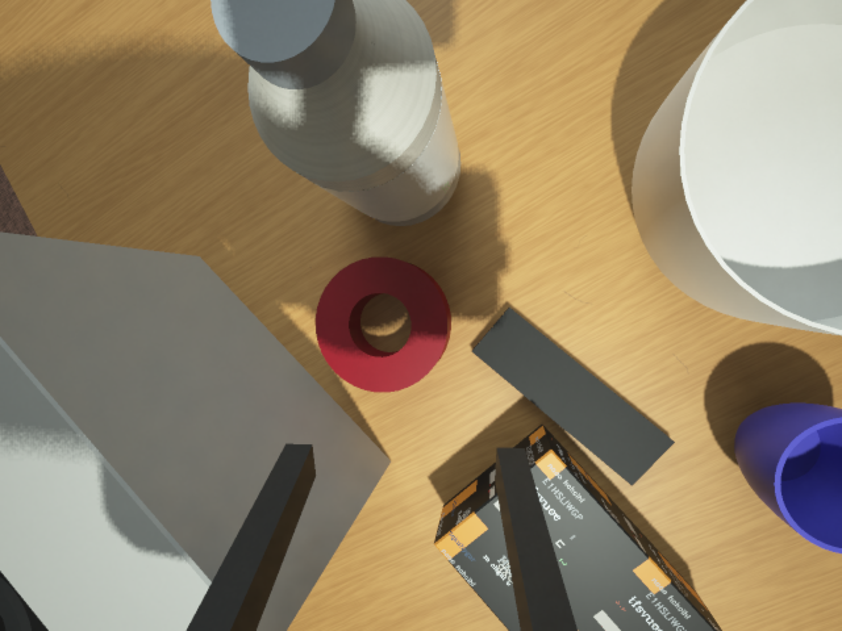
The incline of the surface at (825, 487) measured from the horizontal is 72 degrees.
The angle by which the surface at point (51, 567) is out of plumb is 90 degrees.
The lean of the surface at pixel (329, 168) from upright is 34 degrees.
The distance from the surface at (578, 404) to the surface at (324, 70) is 18 centimeters.
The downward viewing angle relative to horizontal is 80 degrees.
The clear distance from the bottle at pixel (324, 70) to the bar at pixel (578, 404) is 6 centimeters.
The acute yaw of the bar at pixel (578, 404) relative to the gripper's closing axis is 39 degrees.
